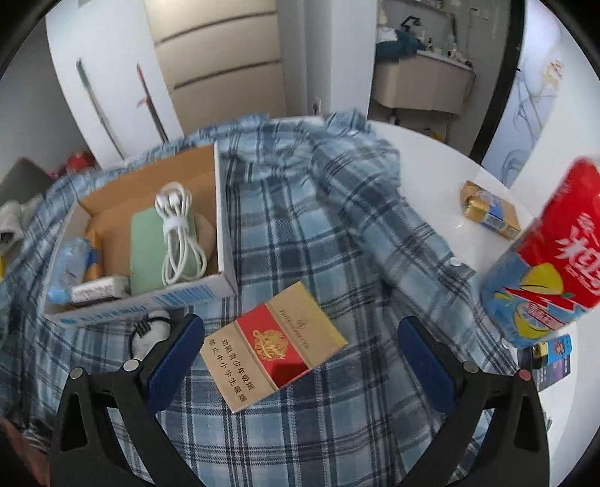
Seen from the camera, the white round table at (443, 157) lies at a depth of 28.6 centimetres.
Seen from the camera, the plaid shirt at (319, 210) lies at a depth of 21.6 centimetres.
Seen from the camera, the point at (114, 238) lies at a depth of 21.8 centimetres.
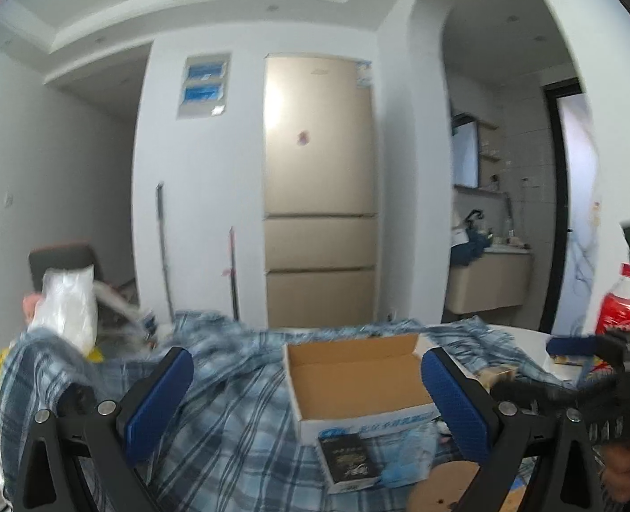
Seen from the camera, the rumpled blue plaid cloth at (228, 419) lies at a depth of 25.8 centimetres.
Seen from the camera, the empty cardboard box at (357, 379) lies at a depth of 37.6 centimetres.
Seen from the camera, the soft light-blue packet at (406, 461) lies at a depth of 18.8 centimetres.
